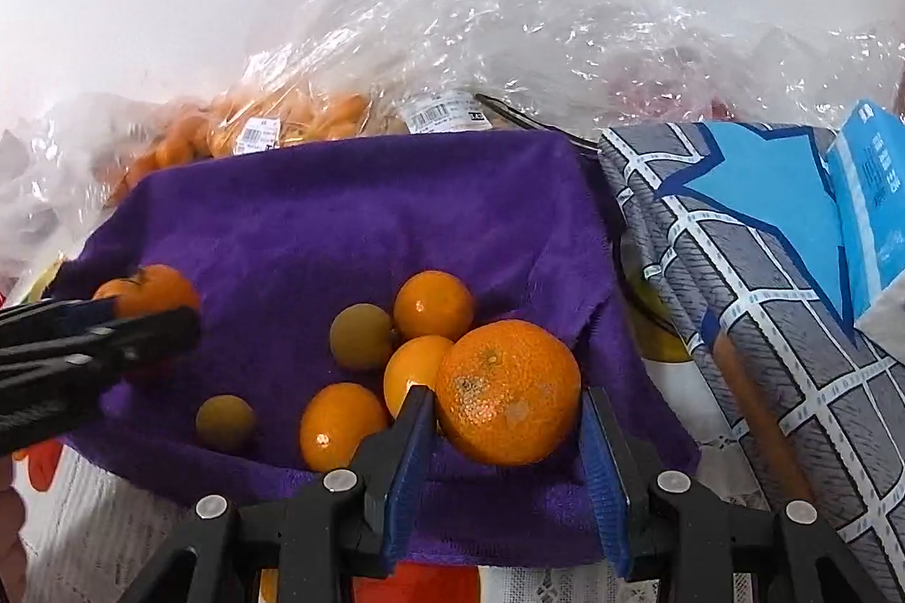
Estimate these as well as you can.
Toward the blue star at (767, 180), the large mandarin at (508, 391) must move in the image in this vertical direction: up.
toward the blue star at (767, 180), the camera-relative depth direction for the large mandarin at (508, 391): farther
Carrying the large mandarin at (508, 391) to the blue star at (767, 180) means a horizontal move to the right in the frame.
